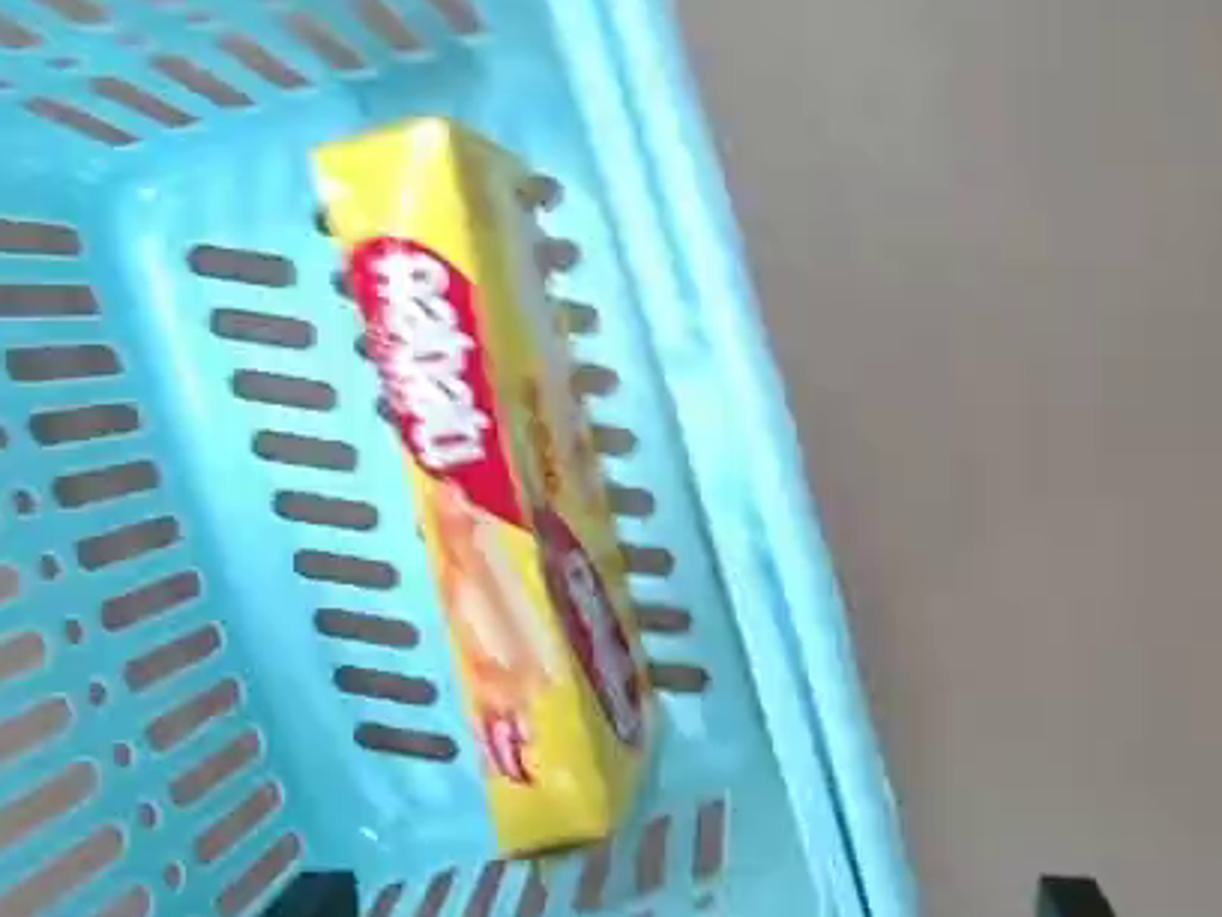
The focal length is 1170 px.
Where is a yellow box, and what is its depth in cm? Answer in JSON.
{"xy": [432, 217], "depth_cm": 29.9}
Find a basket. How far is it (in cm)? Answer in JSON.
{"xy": [124, 672], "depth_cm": 34.1}
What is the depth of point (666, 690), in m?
0.414
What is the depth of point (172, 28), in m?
0.302
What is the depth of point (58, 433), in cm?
34.1
